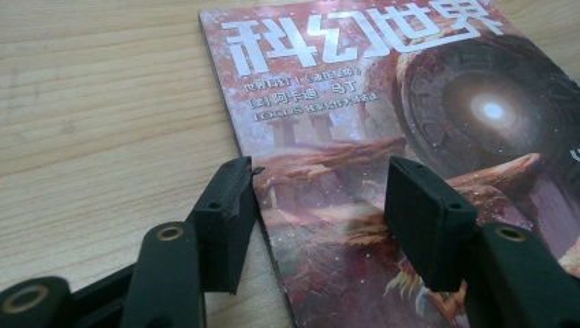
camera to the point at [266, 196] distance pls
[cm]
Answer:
around 9.5cm
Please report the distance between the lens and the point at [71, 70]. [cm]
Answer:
around 13.3cm
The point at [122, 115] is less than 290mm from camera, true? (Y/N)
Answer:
Y
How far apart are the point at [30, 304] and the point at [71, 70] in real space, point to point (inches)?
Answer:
around 4.7in
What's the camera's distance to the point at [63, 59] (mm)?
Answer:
around 135mm
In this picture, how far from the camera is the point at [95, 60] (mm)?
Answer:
around 137mm
